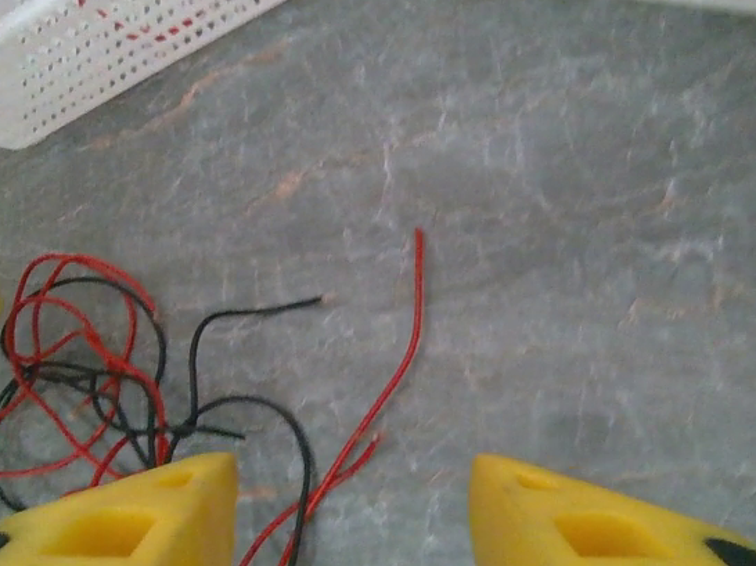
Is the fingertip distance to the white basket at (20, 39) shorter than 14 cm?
Nope.

